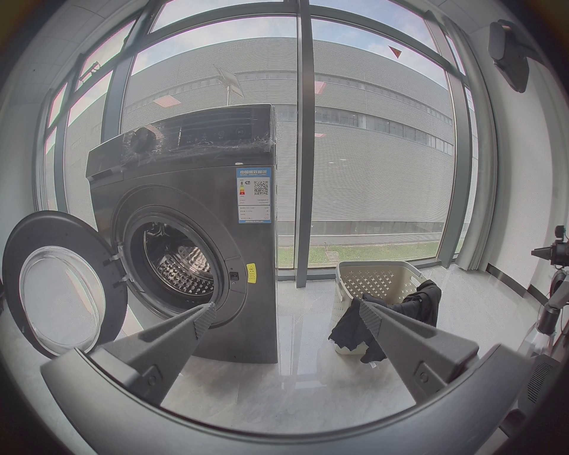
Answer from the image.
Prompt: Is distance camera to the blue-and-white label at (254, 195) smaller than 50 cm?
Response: Yes.

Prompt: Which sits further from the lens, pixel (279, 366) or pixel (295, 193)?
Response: pixel (295, 193)

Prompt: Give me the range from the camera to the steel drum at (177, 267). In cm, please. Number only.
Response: 45.3

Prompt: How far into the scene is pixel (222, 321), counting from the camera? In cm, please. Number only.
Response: 39.8

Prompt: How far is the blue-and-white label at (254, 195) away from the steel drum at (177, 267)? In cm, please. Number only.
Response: 40.0

